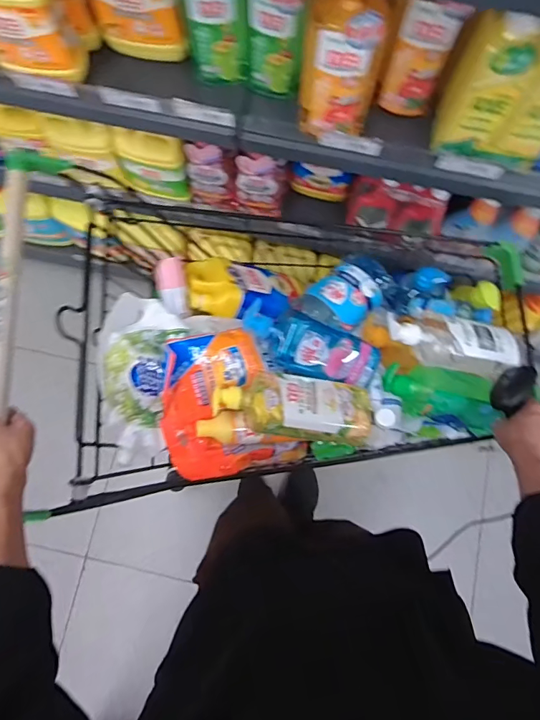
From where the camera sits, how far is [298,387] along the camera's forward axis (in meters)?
0.71

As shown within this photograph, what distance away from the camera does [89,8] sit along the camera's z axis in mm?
765

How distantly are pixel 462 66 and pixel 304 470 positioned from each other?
1.12 m

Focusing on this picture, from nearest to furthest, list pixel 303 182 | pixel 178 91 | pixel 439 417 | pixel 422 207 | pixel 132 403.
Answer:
pixel 132 403
pixel 439 417
pixel 178 91
pixel 422 207
pixel 303 182

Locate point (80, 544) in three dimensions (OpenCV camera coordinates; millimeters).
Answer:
(-624, 607, 1481)

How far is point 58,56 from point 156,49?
6.56 inches

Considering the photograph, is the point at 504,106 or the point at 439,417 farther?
the point at 439,417

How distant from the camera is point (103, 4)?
76.0 cm

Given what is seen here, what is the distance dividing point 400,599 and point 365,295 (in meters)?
0.51

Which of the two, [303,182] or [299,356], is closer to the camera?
[299,356]

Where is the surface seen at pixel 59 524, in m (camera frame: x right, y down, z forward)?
(-0.676, 0.527, 1.442)

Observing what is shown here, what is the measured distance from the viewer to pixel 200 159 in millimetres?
964

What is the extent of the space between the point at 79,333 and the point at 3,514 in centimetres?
27.2

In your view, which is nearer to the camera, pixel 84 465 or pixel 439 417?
pixel 84 465

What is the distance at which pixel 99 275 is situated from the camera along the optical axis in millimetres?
716

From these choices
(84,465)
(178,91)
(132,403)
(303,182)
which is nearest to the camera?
(84,465)

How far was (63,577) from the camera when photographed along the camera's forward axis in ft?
4.76

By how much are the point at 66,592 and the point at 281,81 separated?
1.56m

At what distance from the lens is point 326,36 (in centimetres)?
61.2

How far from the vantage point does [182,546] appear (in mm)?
1590

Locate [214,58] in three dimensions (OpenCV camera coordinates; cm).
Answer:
(-9.5, -51.8, 77.2)

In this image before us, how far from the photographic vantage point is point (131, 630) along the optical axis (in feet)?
5.01

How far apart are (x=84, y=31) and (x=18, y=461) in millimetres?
738
